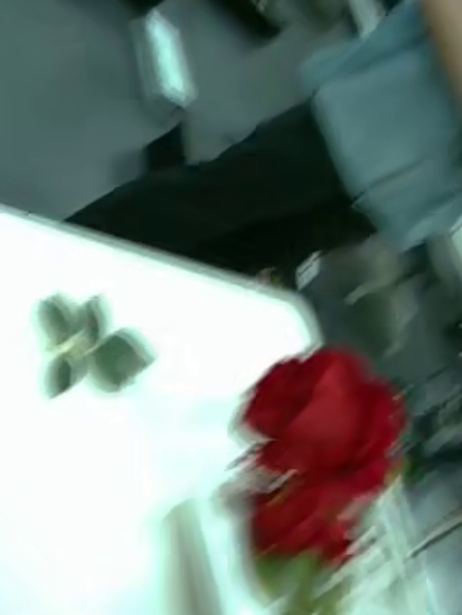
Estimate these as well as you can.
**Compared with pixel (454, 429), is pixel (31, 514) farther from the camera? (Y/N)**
N

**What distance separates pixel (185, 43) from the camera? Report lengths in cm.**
Depth: 301.0 centimeters.

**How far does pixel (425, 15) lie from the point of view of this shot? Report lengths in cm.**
Pixel (425, 15) sits about 108.9 centimeters away.

